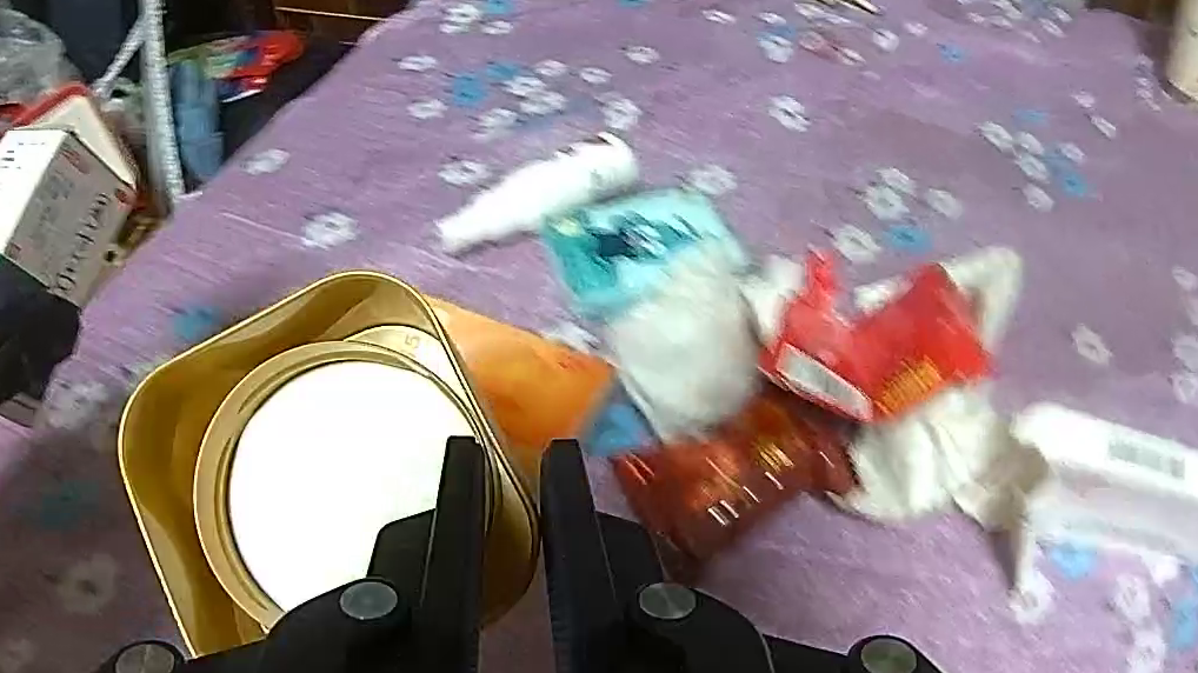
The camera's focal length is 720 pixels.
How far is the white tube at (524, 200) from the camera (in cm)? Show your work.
Actual size ≈ 10.1 cm
Edge pixels: (438, 239), (632, 152)
Size in the image = √((632 − 438)² + (239 − 152)²) = 213 px
Distance from the camera = focal length × actual size / size in the image = 720 × 10.1 / 213 = 34.1 cm
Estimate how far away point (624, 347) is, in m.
0.228
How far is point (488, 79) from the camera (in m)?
0.458
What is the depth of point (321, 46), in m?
1.087
